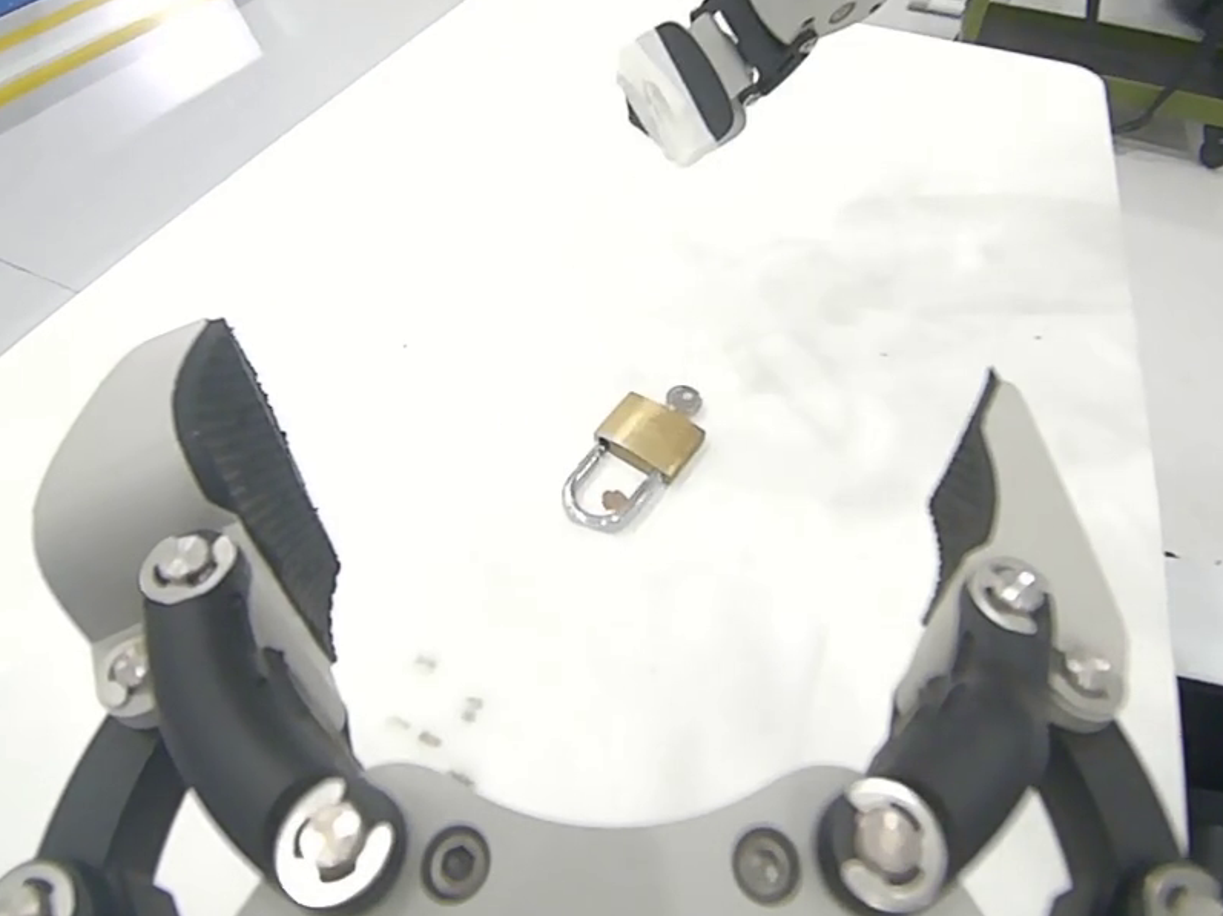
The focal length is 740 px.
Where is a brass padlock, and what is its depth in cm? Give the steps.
Location: (654, 434)
Endpoints: (600, 425), (665, 483)
Size in the image = √((665 - 600)² + (483 - 425)²) = 87 px
Real size ≈ 4.2 cm
Distance from the camera = focal length · real size / size in the image = 740 · 4.2 / 87 = 35.7 cm
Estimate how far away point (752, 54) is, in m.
0.279
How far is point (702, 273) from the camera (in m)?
0.450
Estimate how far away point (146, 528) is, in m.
0.083
